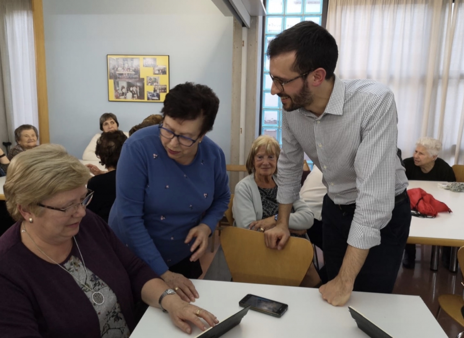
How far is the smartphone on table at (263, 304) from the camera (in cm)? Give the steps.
Endpoints: (241, 299), (285, 312)
Actual span ≈ 16.0 cm
Apparent span = √((285 - 241)² + (312 - 299)²) = 46 px
Focal length ≈ 370 px
Distance from the camera = focal length × actual span / apparent span = 370 × 16.0 / 46 = 128.7 cm
